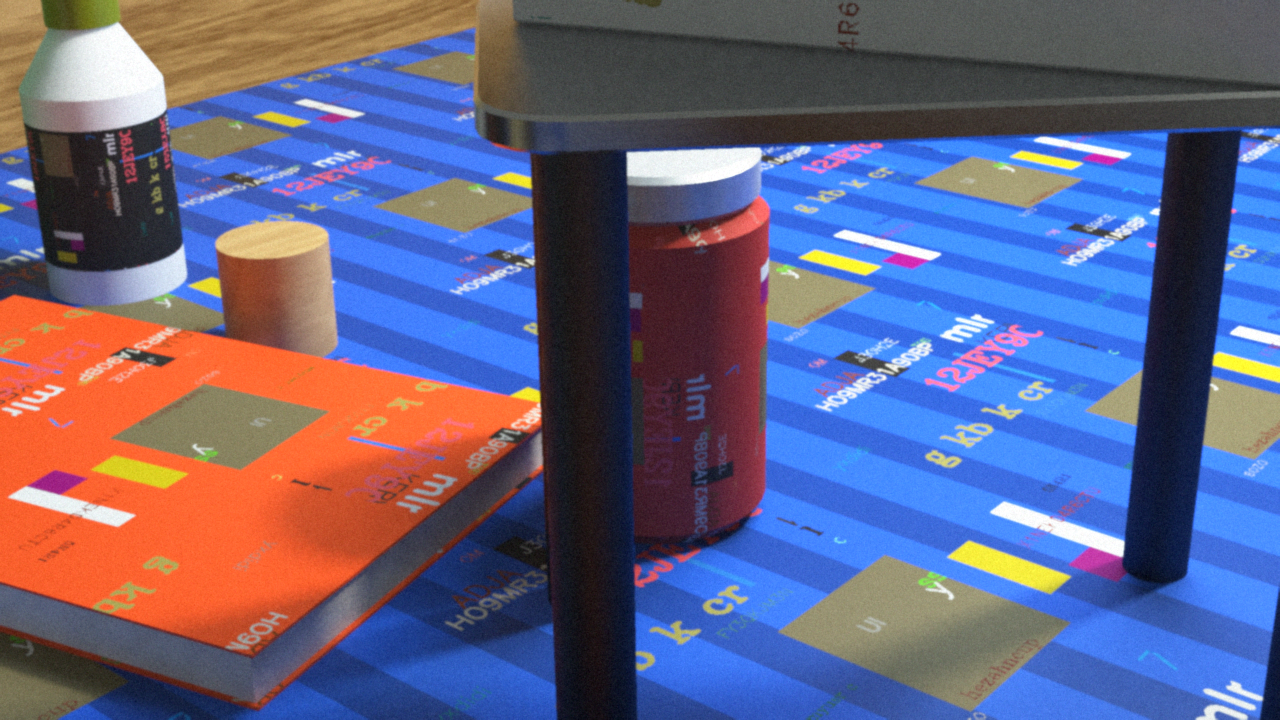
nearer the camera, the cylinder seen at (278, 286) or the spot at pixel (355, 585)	the spot at pixel (355, 585)
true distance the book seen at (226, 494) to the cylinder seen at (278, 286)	139 mm
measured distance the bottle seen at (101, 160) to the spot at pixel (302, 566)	281 mm
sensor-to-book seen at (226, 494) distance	557 mm
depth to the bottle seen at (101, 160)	728 mm
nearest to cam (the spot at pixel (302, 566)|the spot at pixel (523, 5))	the spot at pixel (523, 5)
